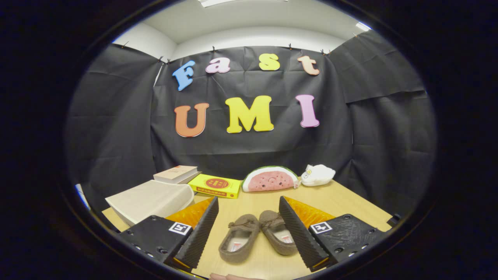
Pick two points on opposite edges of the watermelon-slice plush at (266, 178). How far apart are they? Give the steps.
Physical span ≈ 28.0 cm
Edges: (243, 181), (297, 176)
Apparent span = √((297 − 243)² + (181 − 176)²) = 54 px
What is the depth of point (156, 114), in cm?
98.6
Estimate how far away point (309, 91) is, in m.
0.91
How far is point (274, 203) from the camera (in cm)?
48.5
